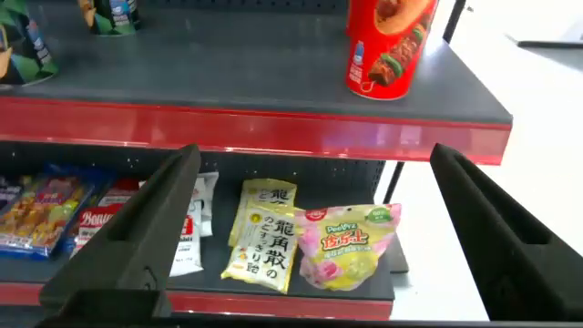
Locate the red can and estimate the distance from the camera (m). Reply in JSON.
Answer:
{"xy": [387, 46], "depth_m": 0.253}

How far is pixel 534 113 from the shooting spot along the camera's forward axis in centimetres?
211.0

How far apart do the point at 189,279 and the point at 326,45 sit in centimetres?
49.5

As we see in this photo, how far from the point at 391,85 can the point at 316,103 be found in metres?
0.071

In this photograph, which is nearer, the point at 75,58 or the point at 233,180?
the point at 75,58

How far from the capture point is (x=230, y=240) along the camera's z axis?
2.117ft

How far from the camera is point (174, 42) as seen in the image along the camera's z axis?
387 millimetres

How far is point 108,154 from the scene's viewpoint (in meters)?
0.731

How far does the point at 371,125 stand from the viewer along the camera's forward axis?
0.270 m

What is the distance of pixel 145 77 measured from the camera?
308 millimetres

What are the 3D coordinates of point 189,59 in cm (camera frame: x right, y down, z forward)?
(-11.8, -12.5, 34.5)

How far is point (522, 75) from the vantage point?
2.443 m

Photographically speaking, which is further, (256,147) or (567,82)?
(567,82)

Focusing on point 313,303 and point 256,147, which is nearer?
point 256,147

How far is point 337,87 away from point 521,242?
0.803 feet

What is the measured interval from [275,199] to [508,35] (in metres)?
3.604

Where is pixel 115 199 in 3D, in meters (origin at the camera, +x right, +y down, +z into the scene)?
(-0.408, 0.077, 0.689)

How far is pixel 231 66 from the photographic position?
0.333 meters
